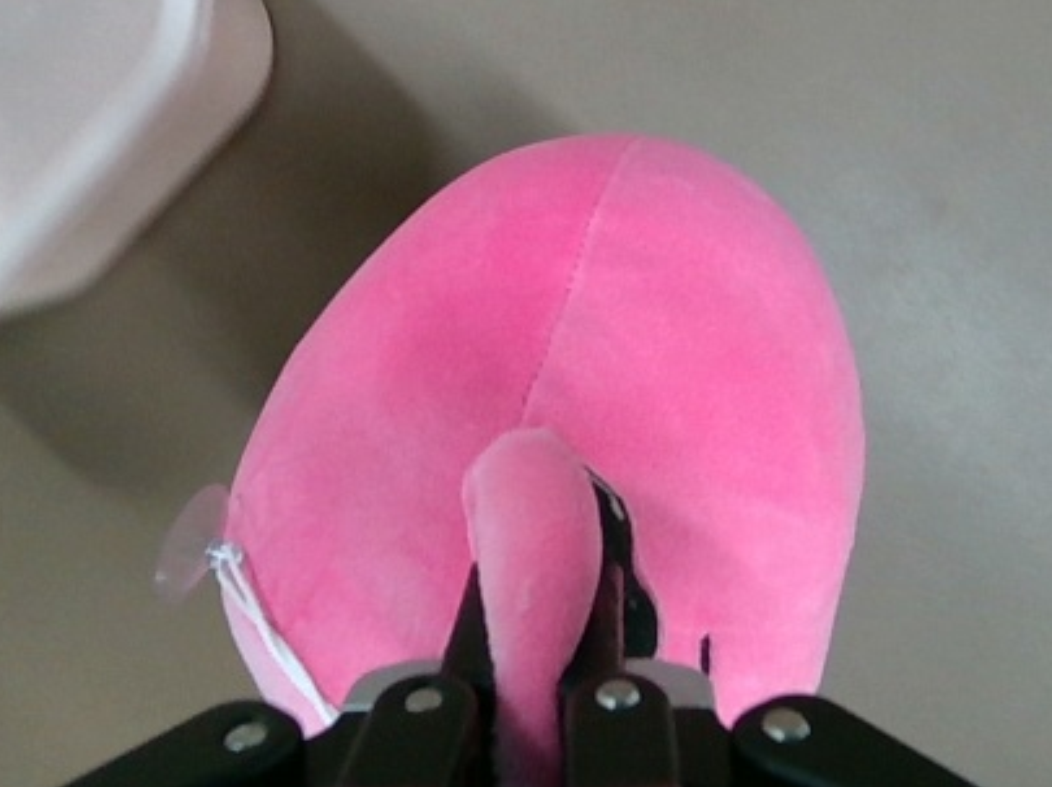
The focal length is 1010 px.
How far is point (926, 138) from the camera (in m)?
0.469
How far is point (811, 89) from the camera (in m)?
0.471
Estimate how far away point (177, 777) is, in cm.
10.2
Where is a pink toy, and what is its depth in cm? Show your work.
Pixel: (601, 305)
Endpoints: (261, 685), (832, 301)
Size in pixels = √((832 − 261)² + (685 − 301)²) = 688 px
Physical size ≈ 13.6 cm
Distance = focal length × physical size ÷ size in pixels = 1010 × 13.6 ÷ 688 = 20.0 cm
